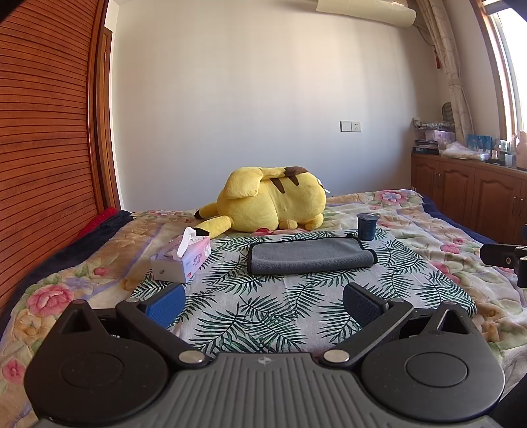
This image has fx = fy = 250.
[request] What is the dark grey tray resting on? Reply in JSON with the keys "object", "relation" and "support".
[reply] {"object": "dark grey tray", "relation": "on", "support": "leaf-patterned cloth"}
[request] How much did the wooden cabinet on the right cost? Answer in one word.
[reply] Unknown
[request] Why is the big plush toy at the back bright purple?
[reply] The big plush toy isn't purple; it's yellow with brown stripes.
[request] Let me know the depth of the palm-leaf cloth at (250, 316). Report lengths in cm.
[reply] 37.9 centimetres.
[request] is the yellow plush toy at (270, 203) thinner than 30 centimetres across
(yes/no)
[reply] Yes.
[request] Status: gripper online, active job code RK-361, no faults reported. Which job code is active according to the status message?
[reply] RK-361
